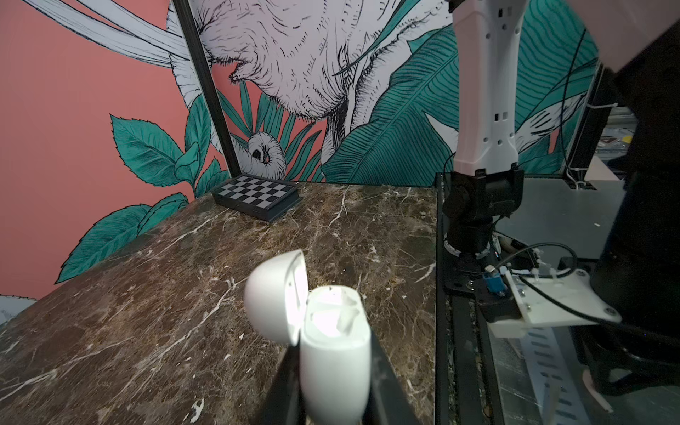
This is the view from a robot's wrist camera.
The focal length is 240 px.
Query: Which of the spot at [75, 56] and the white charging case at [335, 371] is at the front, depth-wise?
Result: The white charging case at [335, 371]
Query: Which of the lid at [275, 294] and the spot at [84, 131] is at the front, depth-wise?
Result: The lid at [275, 294]
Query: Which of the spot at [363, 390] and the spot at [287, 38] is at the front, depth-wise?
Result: The spot at [363, 390]
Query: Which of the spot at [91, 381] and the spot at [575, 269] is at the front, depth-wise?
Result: The spot at [575, 269]
